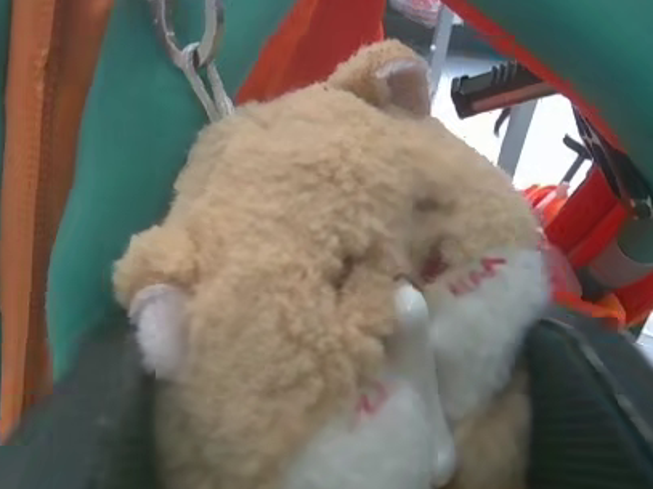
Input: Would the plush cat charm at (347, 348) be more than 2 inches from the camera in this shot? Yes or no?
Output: yes
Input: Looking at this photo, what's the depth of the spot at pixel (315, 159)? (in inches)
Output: It's 3.1 inches away.
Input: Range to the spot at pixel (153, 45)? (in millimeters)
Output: Roughly 86 millimeters.
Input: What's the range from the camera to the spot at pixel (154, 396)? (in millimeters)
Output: Maybe 72 millimeters.
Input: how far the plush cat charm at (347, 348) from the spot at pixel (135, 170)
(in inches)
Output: My estimate is 1.6 inches.
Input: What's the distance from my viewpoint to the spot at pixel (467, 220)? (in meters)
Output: About 0.086 meters from the camera.
